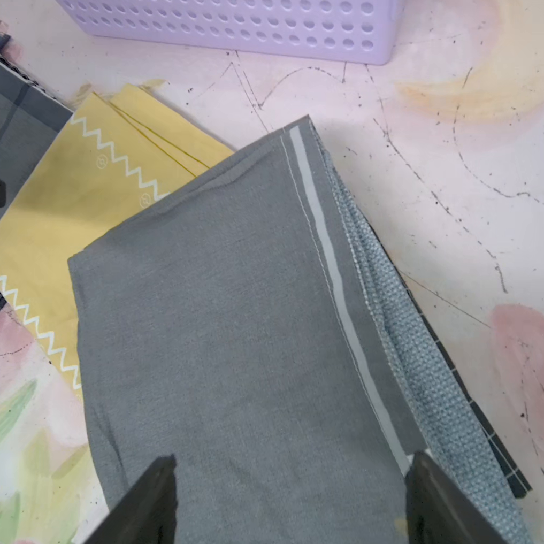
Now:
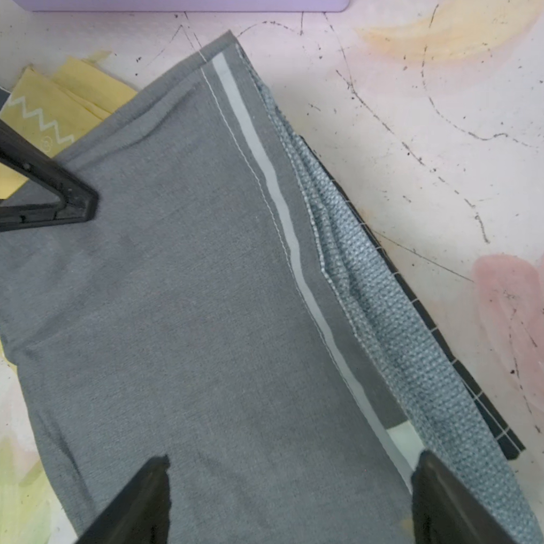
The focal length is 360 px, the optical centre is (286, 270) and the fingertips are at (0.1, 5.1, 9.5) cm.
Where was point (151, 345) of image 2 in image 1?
[194, 358]
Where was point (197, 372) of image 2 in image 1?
[233, 388]
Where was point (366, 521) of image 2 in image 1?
[380, 541]
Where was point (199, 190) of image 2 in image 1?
[260, 226]
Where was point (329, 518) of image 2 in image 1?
[346, 535]
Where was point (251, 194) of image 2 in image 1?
[302, 233]
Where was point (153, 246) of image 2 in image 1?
[211, 268]
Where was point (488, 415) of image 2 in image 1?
[499, 454]
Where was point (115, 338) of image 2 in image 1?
[163, 347]
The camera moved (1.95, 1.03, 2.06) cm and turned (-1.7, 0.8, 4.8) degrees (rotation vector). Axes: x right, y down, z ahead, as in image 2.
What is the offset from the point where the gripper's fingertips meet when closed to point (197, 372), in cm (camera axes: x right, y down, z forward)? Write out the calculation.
In image 1: (233, 388)
Lens distortion: small
With the camera's turn undone = (233, 388) rotated by (1.7, -0.8, -4.8) degrees = (238, 381)
Disparity in x = 238 − 197 = 41 px
Pixels from centre = 238 − 286 = -48 px
Depth = (focal length × move right − pixels from centre × move ahead) ÷ disparity = (360 × 1.95 − (-48) × 2.06) ÷ 41 = (702 − (-98.88)) ÷ 41 = 800.88 ÷ 41 = 19.5 cm
Right of the camera ≈ -4.8 cm
Down from the camera ≈ 5.2 cm
Offset = (right, down, depth) − fingertips = (-4.8, 5.2, 19.5) − (0.1, 5.1, 9.5) = (-4.9, 0.1, 10.0) cm
If I closed now, would that point be between the fingertips? no
